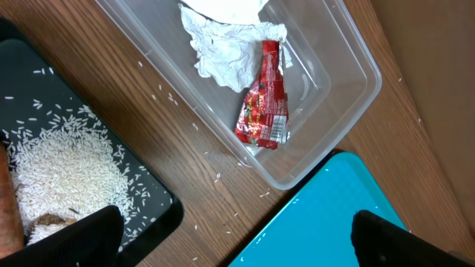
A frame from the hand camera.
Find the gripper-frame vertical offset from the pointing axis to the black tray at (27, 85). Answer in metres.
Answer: 0.009 metres up.
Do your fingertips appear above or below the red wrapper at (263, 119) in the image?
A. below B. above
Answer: A. below
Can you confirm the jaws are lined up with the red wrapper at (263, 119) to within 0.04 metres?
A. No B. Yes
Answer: A. No
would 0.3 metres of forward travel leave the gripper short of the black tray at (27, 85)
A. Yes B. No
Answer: B. No
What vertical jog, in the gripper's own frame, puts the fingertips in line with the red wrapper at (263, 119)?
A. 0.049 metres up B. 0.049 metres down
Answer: B. 0.049 metres down
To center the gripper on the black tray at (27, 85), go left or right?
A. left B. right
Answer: A. left
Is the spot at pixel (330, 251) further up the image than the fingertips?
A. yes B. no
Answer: B. no
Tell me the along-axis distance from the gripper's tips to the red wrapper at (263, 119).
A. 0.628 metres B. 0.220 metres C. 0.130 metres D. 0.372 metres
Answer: B. 0.220 metres
